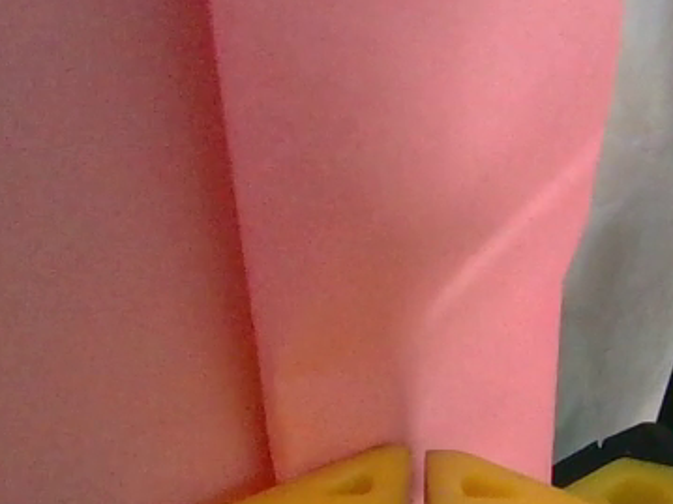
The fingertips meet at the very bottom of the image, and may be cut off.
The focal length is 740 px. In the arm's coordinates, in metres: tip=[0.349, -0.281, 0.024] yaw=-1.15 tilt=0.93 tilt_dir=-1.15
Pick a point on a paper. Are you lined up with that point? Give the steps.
Paper: pixel (388, 42)
Spot straight below the gripper: (363, 453)
Gap right in the picture ≈ 0.008 m
Gap up in the picture ≈ 0.053 m
Picture right, in the arm's axes = (cos(yaw), sin(yaw)) = (cos(-1.15), sin(-1.15)) = (0.408, -0.913)
Picture up, in the arm's axes = (-sin(yaw), cos(yaw)) = (0.913, 0.408)
Move = gap right · picture right + gap up · picture up = 0.008 · (0.408, -0.913) + 0.053 · (0.913, 0.408) = (0.052, 0.014) m
Goal = tip + move = (0.349, -0.281) + (0.052, 0.014) = (0.401, -0.267) m
Distance to move = √(0.052² + 0.014²) = 0.054 m
Lined up (within 0.02 m)? 0.054 ≥ 0.02, so no
